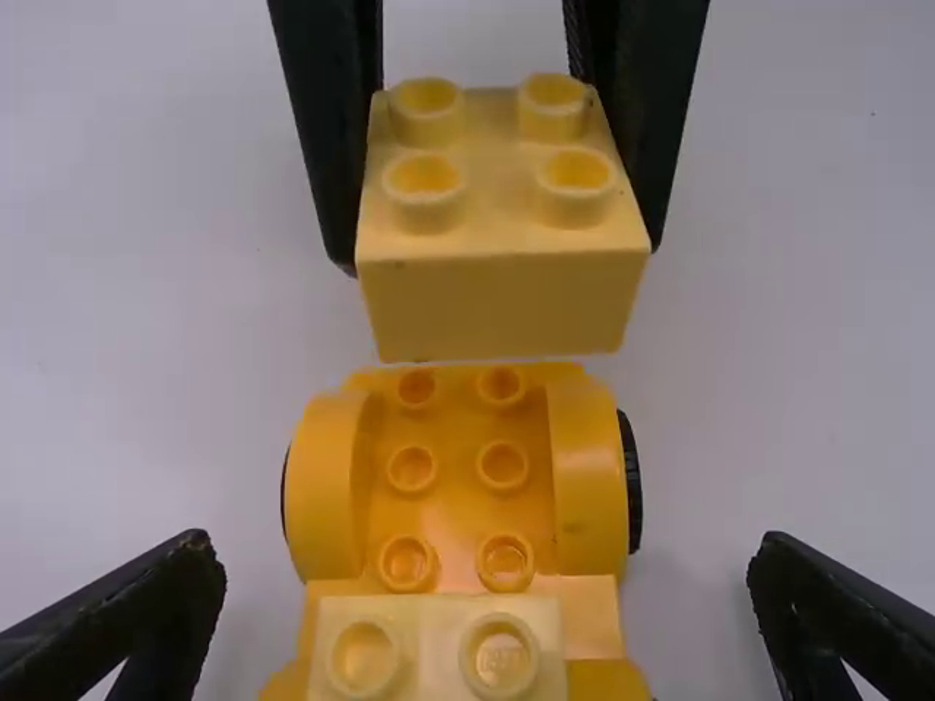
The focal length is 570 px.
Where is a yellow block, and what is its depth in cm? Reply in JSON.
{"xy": [497, 300], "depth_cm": 6.7}
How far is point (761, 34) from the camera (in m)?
0.212
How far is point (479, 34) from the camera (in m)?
0.230
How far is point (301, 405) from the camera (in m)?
0.139
